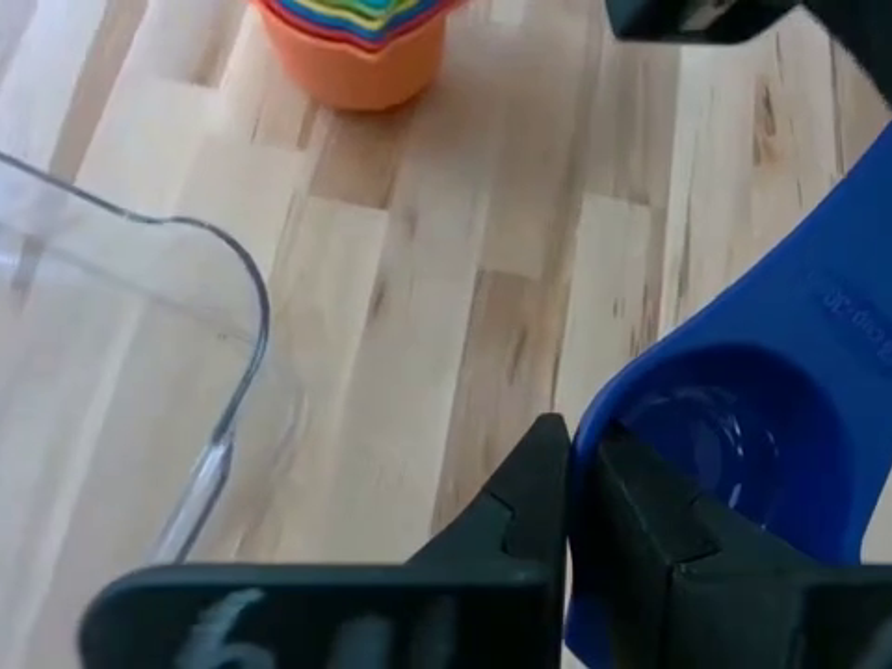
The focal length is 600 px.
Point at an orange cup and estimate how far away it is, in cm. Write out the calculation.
Pixel: (361, 82)
Endpoints: (277, 52), (439, 67)
Apparent size = √((439 - 277)² + (67 - 52)²) = 163 px
Physical size ≈ 7.2 cm
Depth = focal length × physical size / apparent size = 600 × 7.2 / 163 = 26.5 cm
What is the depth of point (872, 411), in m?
0.108
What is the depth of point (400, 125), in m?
0.290
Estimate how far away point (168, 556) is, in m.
0.228
